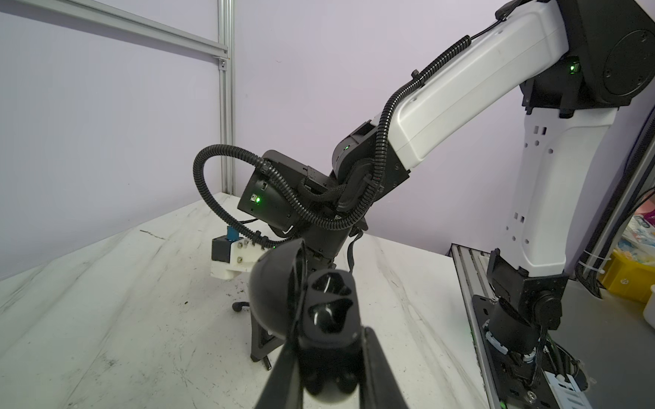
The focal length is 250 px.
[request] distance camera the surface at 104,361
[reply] 31.0 centimeters, roughly.
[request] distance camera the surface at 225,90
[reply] 75.1 centimeters, roughly.
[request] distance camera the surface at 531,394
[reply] 32.9 centimeters, roughly.
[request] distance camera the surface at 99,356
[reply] 31.4 centimeters, roughly.
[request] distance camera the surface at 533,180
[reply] 30.1 centimeters, roughly.
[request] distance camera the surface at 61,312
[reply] 36.1 centimeters, roughly.
